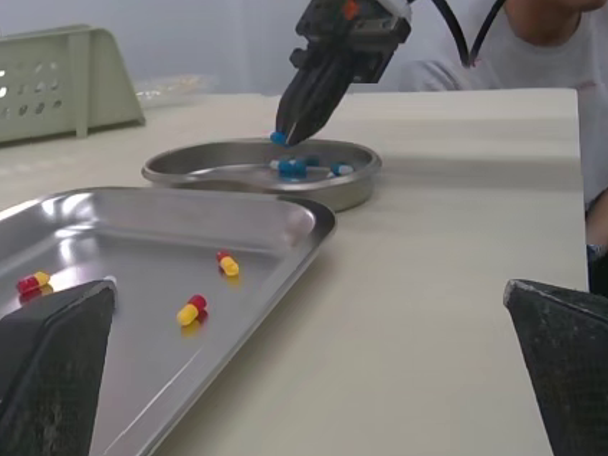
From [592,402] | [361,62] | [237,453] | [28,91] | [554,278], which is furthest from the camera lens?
[28,91]

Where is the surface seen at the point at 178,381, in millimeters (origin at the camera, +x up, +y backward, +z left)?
(-51, -183, 41)

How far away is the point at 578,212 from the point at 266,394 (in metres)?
0.231

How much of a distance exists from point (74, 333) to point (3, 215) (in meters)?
0.309

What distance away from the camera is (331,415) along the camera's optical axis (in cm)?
19.1

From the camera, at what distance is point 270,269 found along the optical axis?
0.956 feet

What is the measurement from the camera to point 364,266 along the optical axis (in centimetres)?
29.2

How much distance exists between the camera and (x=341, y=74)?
0.382 metres

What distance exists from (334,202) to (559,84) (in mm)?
734

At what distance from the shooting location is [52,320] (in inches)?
2.91

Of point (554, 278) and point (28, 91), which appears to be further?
point (28, 91)

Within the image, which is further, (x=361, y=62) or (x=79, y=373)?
(x=361, y=62)

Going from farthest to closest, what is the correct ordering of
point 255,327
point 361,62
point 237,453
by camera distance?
point 361,62, point 255,327, point 237,453

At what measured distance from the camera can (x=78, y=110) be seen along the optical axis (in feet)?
2.141

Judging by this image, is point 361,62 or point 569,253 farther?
point 361,62

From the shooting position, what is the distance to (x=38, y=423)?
0.212 feet

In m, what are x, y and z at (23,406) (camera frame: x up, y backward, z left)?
(-0.020, -0.062, 0.032)

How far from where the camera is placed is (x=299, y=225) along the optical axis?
303mm

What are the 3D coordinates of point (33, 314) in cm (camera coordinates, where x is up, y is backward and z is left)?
(-1.2, -7.6, 3.7)

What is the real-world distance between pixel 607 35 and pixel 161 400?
39.32 inches

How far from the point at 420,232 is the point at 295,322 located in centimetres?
11.3

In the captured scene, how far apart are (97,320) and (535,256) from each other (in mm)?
251

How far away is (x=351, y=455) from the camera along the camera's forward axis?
17.4 centimetres
